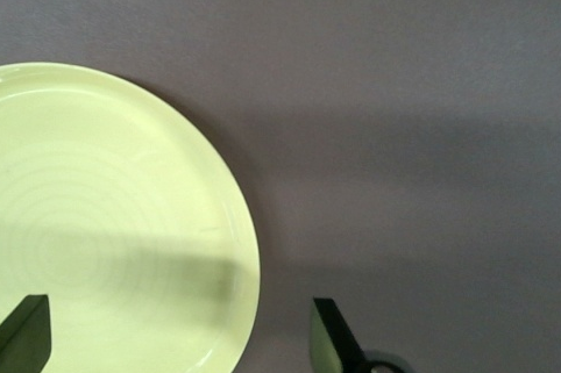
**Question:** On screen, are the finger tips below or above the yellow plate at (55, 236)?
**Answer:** In the 2D image, the finger tips are below the yellow plate at (55, 236).

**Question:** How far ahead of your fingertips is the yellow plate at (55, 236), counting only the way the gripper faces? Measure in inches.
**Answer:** To be level with the yellow plate at (55, 236), the gripper must still advance 2.0 in.

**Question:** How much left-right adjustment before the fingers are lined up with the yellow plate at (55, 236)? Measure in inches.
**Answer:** The lateral offset of the yellow plate at (55, 236) from the gripper fingertips is 2.5 in left.

